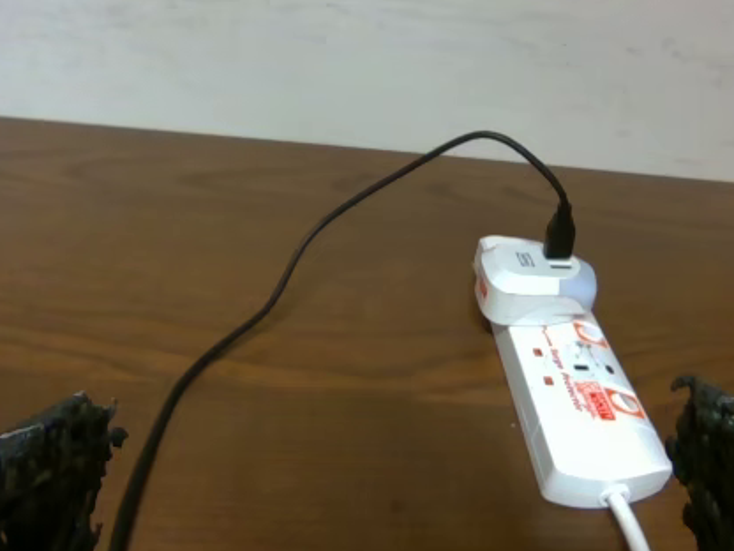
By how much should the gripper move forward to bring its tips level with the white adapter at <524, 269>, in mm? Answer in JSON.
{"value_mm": 238}

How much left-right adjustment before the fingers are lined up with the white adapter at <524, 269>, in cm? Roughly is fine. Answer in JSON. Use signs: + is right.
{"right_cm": 9}

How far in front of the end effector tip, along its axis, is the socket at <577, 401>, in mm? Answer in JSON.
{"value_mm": 166}

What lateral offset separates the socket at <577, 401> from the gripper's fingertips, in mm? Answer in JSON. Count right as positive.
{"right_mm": 104}

